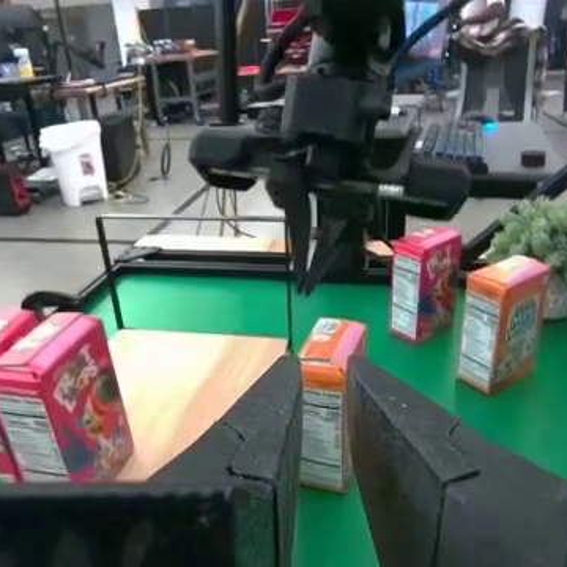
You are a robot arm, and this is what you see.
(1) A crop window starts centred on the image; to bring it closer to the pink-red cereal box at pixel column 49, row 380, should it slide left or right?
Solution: Left
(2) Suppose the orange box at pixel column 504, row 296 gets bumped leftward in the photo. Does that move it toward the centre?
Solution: Yes
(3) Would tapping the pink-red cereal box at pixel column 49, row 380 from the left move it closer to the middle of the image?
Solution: Yes
